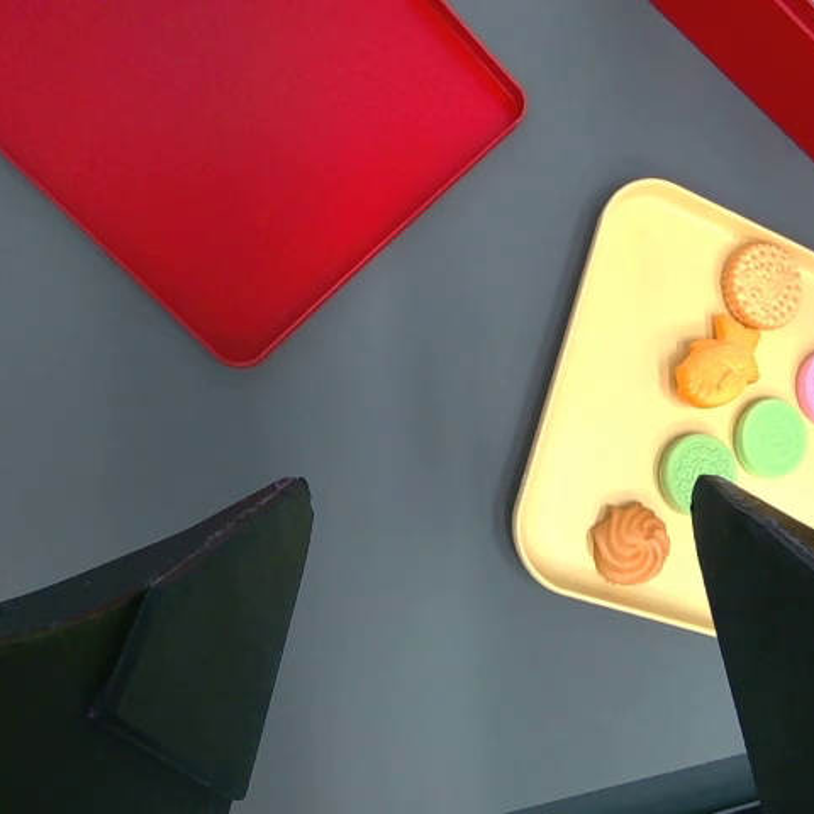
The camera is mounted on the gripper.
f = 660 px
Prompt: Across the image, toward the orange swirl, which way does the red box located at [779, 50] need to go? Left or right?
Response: left

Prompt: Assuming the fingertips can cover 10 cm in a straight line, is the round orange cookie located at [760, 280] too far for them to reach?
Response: yes

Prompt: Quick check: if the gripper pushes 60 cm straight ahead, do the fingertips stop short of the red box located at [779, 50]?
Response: no

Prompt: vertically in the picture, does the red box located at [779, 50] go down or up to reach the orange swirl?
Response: down

